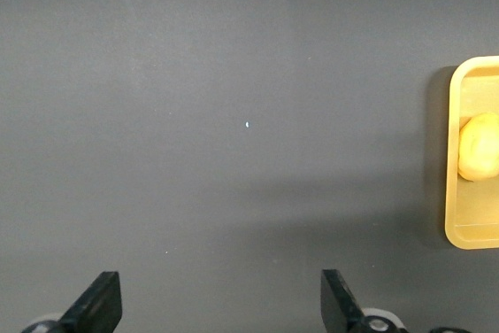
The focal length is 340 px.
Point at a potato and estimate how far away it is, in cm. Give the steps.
Location: (483, 147)
Edge pixels: (483, 179), (486, 112)
Size in pixels = √((486 - 483)² + (179 - 112)²) = 67 px
Real size ≈ 8.9 cm
Distance = focal length · real size / size in pixels = 340 · 8.9 / 67 = 45.2 cm
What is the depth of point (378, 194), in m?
0.498
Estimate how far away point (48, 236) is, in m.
0.498
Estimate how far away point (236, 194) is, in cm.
49.4
